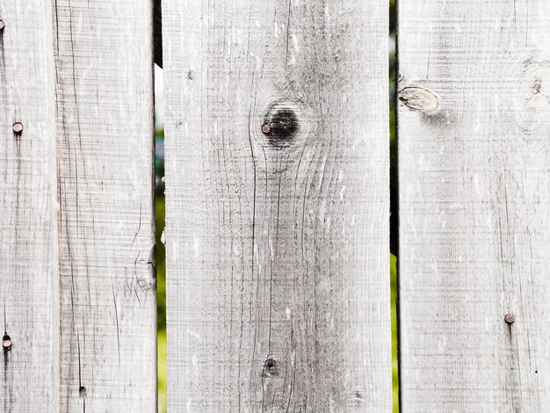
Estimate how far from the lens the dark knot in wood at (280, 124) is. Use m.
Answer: Depth: 0.606 m.
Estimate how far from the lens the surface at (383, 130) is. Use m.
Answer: Depth: 0.606 m.
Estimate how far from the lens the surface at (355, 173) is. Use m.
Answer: Depth: 0.607 m.
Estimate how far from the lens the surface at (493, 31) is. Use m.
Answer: Depth: 0.606 m.
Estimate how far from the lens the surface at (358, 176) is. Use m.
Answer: Depth: 0.607 m.
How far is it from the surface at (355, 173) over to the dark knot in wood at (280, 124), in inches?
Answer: Just about 2.3 in.
